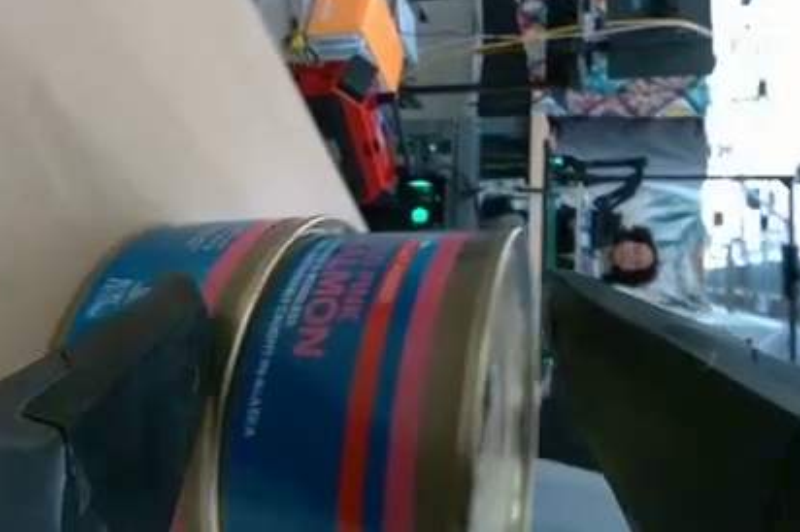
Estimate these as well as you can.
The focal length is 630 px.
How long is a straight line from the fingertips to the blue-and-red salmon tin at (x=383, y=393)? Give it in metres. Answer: 0.019 metres.
